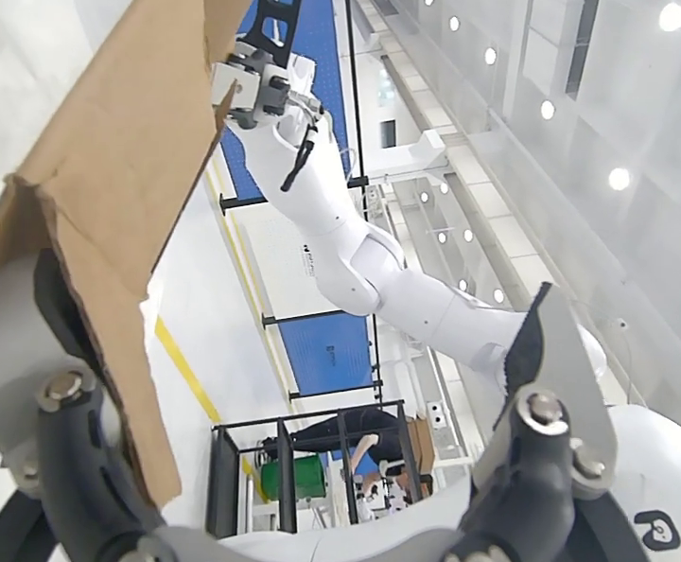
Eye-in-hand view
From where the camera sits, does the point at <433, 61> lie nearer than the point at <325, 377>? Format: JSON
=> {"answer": false}
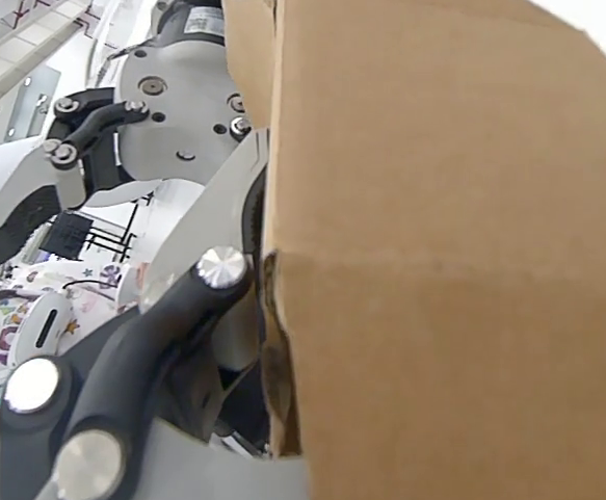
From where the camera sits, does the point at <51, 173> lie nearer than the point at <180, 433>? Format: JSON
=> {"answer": false}
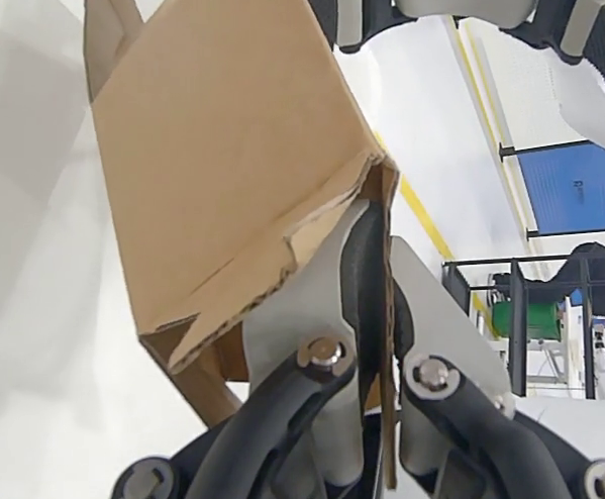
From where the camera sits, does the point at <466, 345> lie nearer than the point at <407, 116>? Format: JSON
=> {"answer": true}
